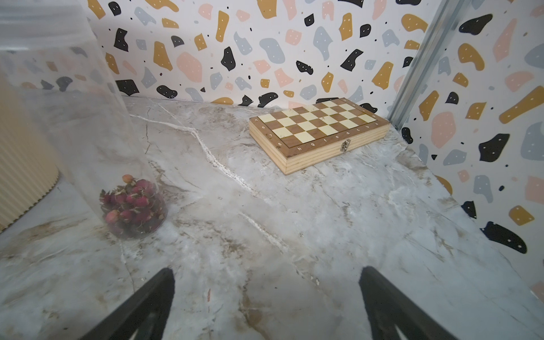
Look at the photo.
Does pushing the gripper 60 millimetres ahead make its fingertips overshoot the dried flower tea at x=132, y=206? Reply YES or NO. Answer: NO
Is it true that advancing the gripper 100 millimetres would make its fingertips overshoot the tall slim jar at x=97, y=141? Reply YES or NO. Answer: YES
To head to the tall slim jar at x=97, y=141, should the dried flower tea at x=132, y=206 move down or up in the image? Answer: up
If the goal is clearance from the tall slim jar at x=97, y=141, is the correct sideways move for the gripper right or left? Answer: right
